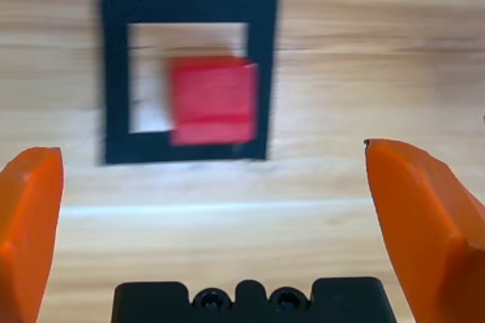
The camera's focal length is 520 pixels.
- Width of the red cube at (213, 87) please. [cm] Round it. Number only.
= 5
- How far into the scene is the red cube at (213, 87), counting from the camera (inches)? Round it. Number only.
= 11
